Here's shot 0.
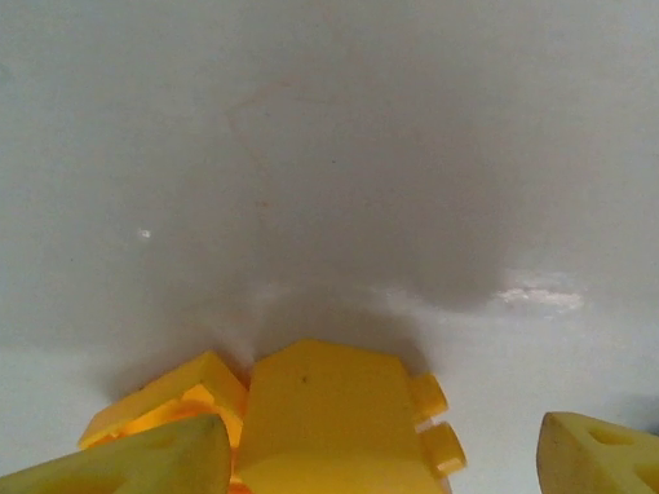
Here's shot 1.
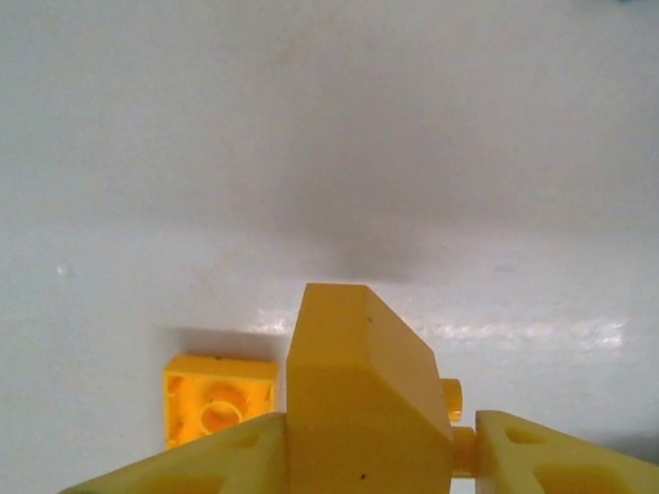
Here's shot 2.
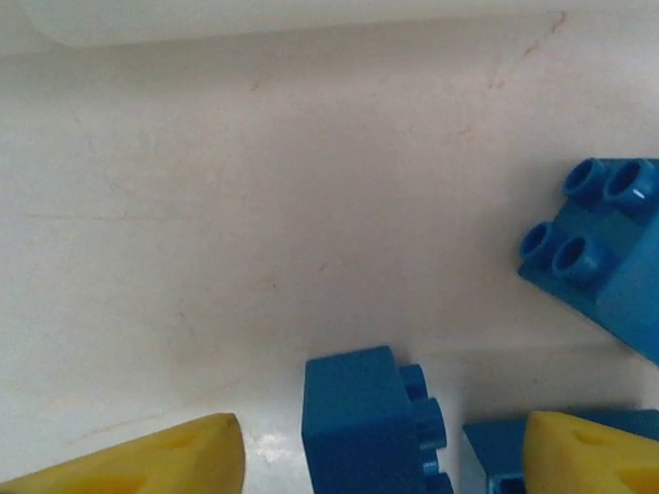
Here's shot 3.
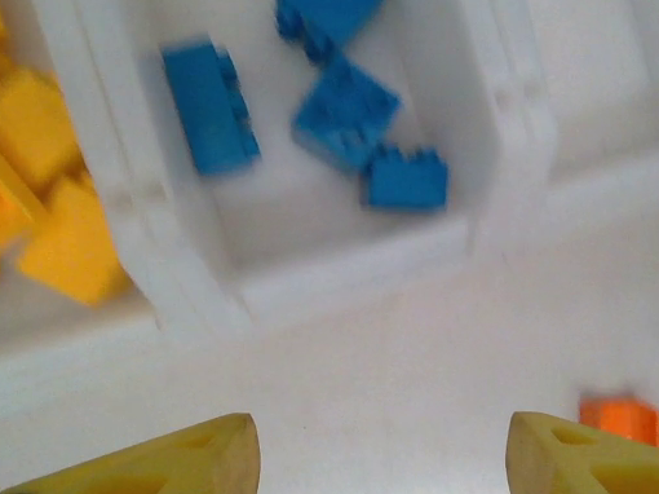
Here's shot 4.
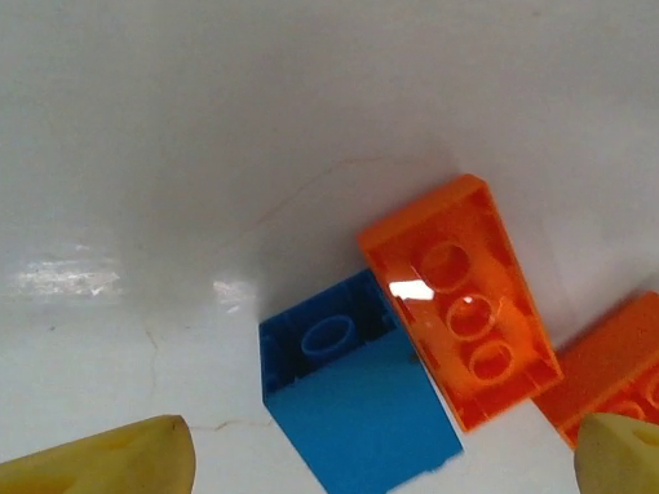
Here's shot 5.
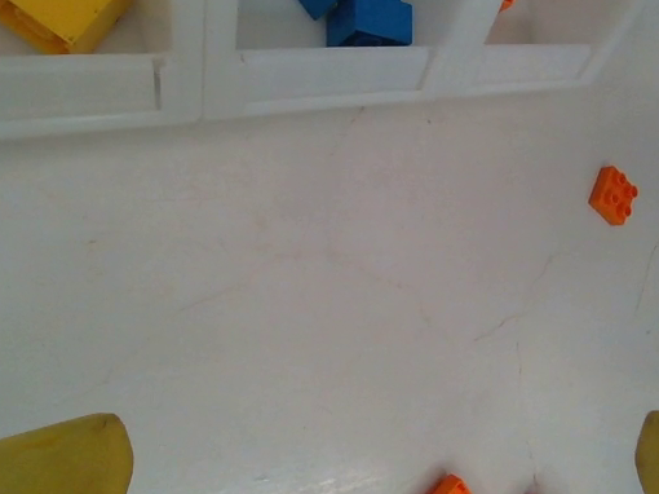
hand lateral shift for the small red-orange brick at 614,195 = right 6.5 in
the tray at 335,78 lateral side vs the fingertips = left
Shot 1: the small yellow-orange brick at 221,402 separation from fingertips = 2.7 in
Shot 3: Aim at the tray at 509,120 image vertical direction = up
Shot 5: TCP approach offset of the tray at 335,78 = 6.2 in
